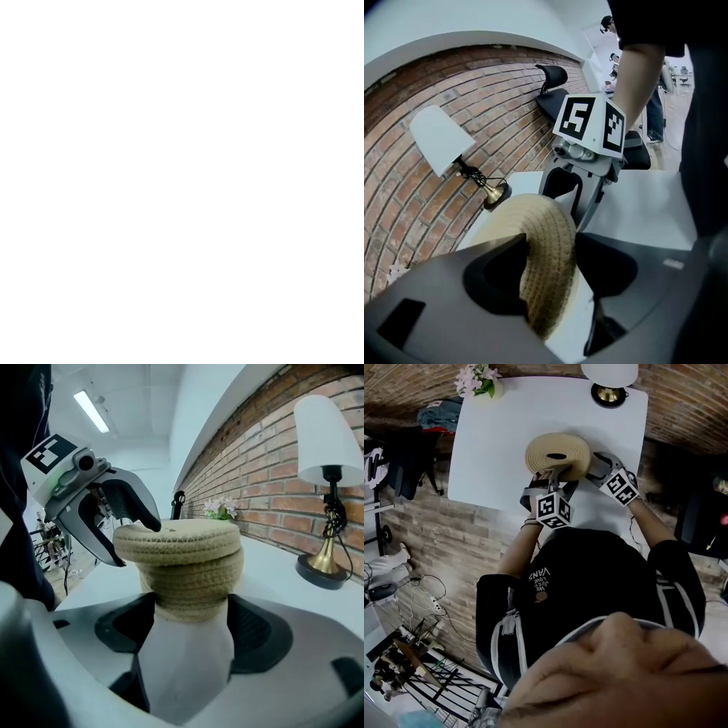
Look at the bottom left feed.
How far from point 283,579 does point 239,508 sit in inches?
18.36

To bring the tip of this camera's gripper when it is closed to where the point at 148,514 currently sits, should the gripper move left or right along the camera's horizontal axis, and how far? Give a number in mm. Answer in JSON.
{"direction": "left", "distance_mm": 37}

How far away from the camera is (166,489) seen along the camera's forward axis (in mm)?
2829

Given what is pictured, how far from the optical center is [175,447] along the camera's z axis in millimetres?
1428

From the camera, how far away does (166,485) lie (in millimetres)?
2806

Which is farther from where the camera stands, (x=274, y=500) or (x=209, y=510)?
(x=209, y=510)

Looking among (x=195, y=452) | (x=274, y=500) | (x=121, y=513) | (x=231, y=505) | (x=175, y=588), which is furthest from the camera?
(x=195, y=452)

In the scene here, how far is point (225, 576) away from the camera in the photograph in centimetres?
9.4

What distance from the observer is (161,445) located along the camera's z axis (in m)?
2.44

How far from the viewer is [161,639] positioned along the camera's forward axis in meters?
0.10

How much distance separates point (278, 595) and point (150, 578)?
0.671 feet

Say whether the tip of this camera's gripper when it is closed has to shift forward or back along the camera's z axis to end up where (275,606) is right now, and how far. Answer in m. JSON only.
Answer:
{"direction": "back", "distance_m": 0.061}

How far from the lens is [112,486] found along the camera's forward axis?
116 millimetres

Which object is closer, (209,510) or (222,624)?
(222,624)

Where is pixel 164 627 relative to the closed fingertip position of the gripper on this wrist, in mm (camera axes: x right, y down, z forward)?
(-20, 53, 9)

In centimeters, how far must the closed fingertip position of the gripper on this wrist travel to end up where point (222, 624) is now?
7.1

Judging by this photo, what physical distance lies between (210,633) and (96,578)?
11.13 inches

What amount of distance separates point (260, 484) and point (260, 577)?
405 mm

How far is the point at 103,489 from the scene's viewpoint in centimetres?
11.6

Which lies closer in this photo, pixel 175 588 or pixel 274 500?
pixel 175 588

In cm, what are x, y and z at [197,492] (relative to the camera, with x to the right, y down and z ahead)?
(18.5, -62.2, 116.9)

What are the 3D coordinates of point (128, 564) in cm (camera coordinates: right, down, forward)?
(-15.8, 5.4, 29.8)

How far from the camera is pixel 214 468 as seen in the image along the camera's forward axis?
0.70 m

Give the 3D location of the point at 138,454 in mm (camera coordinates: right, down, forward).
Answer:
(-1258, -2604, 2395)

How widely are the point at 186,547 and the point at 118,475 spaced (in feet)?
0.44

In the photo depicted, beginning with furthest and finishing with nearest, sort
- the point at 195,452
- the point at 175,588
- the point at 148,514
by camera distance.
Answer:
the point at 195,452 > the point at 148,514 > the point at 175,588

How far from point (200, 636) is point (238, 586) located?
4.58 inches
